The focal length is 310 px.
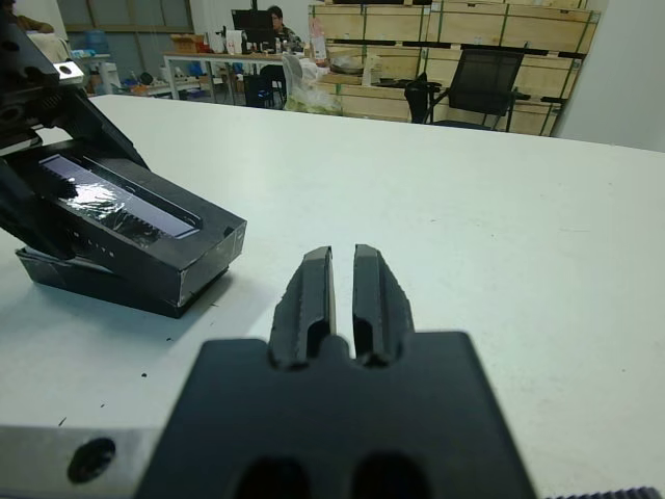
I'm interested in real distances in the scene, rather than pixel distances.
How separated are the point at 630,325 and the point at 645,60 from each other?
267.1 centimetres

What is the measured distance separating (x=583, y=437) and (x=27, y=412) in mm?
221

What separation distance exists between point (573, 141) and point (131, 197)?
63.6 centimetres

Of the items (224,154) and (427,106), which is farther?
(427,106)

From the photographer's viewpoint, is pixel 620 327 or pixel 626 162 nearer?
pixel 620 327

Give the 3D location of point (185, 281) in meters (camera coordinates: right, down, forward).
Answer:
(-0.074, 0.007, 0.144)

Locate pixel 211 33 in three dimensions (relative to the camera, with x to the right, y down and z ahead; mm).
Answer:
(-1380, -2433, 3188)

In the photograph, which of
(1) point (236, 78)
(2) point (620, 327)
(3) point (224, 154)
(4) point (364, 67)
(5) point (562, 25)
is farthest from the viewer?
(1) point (236, 78)

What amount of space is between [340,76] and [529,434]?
9.928ft

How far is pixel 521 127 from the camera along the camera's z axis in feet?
7.672

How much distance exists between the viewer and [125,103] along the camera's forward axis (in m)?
0.681

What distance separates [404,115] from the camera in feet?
8.112

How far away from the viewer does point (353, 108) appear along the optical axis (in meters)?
2.582

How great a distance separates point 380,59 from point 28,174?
2.966 m

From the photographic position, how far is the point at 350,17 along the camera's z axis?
2511 millimetres

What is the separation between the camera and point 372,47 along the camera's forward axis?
254.3 centimetres

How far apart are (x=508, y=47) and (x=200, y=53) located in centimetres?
286.7

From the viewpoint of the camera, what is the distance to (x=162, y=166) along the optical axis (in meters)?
0.356

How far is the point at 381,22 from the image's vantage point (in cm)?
243.7

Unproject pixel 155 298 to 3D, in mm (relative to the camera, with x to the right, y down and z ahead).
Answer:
(-97, 17, 159)

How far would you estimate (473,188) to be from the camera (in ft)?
1.086

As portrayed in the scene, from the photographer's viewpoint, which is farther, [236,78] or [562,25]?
[236,78]

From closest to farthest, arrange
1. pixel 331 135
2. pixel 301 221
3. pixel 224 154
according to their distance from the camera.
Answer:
pixel 301 221 < pixel 224 154 < pixel 331 135
